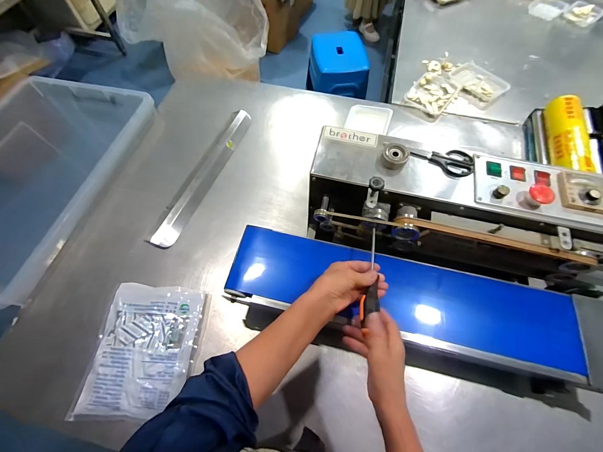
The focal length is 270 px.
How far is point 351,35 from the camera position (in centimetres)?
145.3

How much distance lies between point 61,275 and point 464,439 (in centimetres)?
99.3

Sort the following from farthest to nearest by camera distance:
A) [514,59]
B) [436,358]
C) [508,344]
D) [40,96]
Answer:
1. [514,59]
2. [40,96]
3. [436,358]
4. [508,344]

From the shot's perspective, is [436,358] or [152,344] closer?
[152,344]

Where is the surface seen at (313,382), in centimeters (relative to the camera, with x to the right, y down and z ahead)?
(2.5, 33.3, 58.1)

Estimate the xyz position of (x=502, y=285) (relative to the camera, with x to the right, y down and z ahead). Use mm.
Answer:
(450, 132, 613)

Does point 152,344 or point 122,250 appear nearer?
point 152,344

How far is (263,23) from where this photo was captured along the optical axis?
1.792 meters

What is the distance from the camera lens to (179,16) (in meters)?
1.563

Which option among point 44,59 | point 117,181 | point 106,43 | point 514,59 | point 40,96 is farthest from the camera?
point 106,43

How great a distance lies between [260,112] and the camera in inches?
37.29

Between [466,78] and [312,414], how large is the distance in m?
1.168

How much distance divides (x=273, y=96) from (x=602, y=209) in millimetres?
931

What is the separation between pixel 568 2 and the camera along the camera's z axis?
123.5 centimetres

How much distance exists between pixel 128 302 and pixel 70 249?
26.7cm

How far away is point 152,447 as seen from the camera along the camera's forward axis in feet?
0.833

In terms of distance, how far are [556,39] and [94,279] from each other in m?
1.850

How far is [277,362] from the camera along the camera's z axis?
383mm

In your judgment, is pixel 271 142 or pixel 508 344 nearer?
pixel 508 344

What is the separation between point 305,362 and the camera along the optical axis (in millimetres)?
599

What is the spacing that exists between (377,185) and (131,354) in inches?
23.21

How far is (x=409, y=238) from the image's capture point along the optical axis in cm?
50.7

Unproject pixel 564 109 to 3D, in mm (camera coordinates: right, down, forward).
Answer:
(767, -339, 798)
